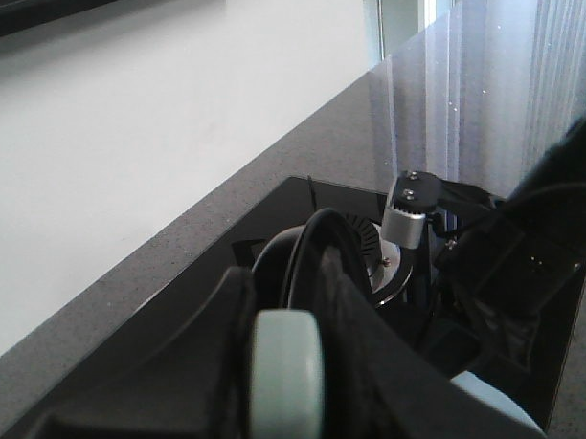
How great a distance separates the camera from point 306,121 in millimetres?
932

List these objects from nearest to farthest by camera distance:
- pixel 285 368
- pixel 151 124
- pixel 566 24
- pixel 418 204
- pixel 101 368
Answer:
pixel 285 368 → pixel 418 204 → pixel 101 368 → pixel 151 124 → pixel 566 24

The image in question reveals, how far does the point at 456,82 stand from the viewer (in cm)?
97.0

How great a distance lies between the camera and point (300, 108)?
35.28 inches

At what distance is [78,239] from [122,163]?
108 millimetres

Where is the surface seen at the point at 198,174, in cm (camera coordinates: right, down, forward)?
(-14.5, -6.9, 72.1)

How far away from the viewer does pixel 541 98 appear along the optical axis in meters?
0.840

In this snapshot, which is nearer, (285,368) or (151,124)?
(285,368)

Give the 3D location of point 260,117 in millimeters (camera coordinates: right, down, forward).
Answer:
(-56, -178, 808)

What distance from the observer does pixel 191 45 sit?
64.6cm

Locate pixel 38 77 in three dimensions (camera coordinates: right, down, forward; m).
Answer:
(-0.268, -0.149, 0.491)

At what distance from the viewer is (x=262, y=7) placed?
0.743m

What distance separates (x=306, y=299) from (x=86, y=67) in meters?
0.506

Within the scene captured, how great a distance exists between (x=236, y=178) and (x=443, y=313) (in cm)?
53.0

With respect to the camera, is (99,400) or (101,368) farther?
(101,368)

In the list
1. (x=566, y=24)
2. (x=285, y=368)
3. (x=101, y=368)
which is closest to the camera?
(x=285, y=368)

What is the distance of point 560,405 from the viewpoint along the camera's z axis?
1.228 feet

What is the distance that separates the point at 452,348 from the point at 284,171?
1.630 feet

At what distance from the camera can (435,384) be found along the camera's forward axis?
7.2 cm

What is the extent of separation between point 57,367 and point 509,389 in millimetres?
445

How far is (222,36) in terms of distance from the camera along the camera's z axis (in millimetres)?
689

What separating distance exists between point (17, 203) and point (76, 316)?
15.2 cm
